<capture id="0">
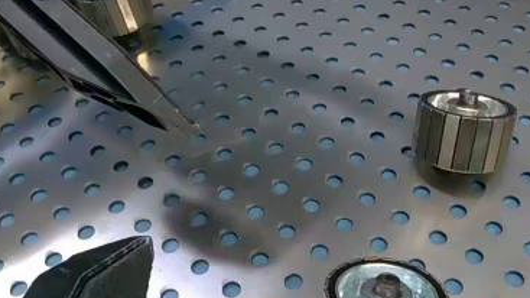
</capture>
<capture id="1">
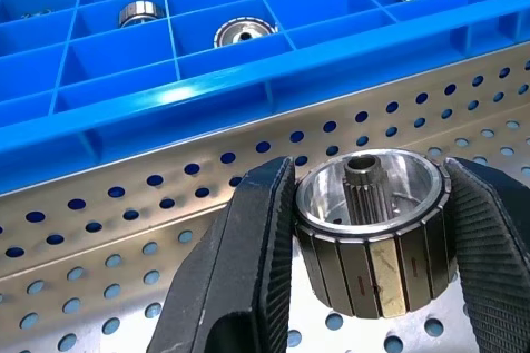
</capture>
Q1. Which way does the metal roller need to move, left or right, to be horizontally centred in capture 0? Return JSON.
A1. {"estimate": "left"}

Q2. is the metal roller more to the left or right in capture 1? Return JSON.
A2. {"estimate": "right"}

